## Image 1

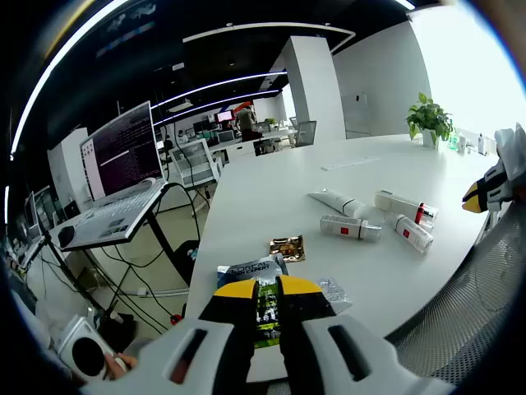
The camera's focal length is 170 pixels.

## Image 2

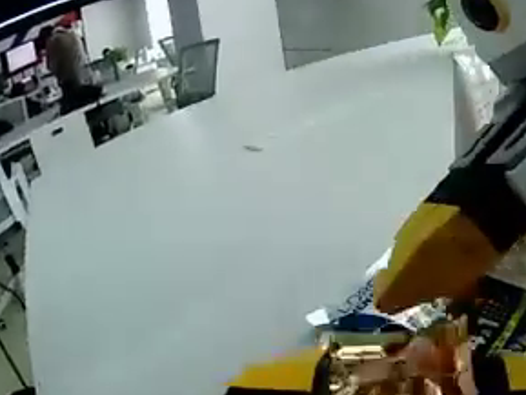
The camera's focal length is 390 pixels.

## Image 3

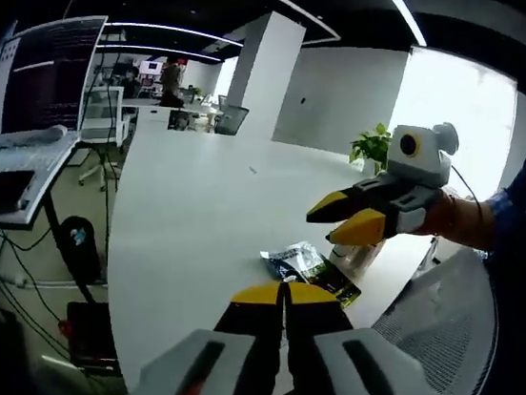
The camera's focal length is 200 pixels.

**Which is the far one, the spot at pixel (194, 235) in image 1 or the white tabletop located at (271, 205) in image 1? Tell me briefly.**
The spot at pixel (194, 235) in image 1 is the farther one.

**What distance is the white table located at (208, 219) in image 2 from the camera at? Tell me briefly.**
49.3 cm from the camera.

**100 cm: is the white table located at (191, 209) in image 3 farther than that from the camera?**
No

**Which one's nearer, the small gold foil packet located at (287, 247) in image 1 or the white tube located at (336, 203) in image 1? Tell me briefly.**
The small gold foil packet is nearer.

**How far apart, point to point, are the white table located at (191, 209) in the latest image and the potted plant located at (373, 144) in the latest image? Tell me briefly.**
It comes to 116.0 cm.

